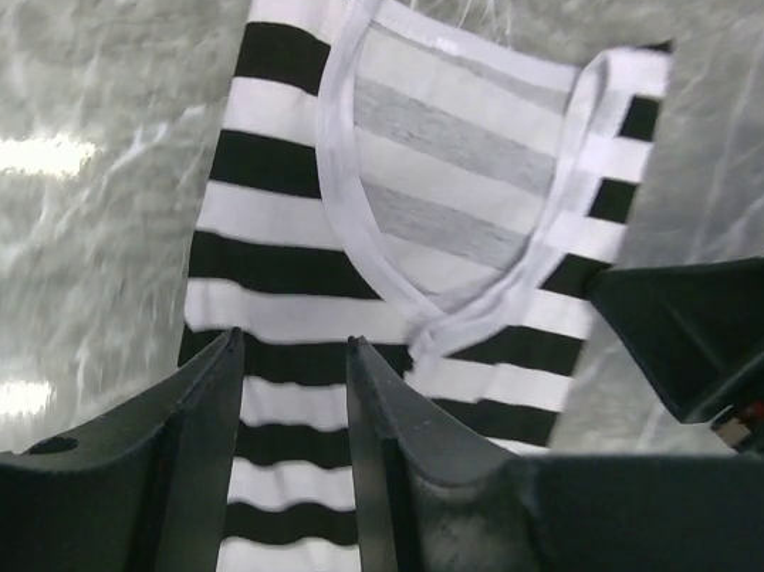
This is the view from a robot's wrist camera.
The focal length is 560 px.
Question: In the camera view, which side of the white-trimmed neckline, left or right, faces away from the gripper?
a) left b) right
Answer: b

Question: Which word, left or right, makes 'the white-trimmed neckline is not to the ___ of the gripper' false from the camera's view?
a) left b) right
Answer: b

